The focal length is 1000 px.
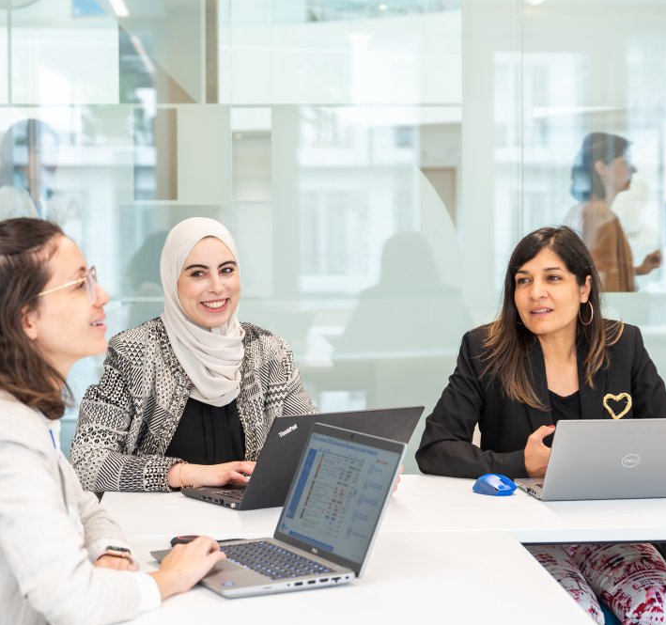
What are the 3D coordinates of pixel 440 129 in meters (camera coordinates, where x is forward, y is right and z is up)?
(4.52, 0.48, 0.82)

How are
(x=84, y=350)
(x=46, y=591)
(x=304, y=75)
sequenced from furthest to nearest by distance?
(x=304, y=75), (x=84, y=350), (x=46, y=591)

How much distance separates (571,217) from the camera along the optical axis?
178 inches

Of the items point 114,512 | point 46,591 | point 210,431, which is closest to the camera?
point 46,591

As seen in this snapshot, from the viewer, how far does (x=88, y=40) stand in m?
4.40

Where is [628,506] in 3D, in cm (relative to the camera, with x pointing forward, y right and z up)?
(233, 69, -45)

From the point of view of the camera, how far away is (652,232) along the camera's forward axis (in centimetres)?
457

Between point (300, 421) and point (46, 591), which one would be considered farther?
point (300, 421)

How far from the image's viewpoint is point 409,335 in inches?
178

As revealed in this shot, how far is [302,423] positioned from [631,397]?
1.25 metres

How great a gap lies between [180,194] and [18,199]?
27.6 inches

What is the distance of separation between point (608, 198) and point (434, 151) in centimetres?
82

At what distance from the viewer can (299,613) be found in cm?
156

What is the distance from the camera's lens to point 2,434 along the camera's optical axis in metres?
1.54

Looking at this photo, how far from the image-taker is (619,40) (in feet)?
14.9

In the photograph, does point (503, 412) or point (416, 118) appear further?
point (416, 118)

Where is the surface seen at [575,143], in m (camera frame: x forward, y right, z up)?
(4.54, 1.09, 0.76)

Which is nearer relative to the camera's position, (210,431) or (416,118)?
(210,431)

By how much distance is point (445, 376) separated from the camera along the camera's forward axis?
4.57m

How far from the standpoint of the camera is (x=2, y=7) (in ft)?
14.4

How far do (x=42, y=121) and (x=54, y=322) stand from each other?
287cm

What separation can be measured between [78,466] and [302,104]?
2418 millimetres

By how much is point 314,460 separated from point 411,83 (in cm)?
298
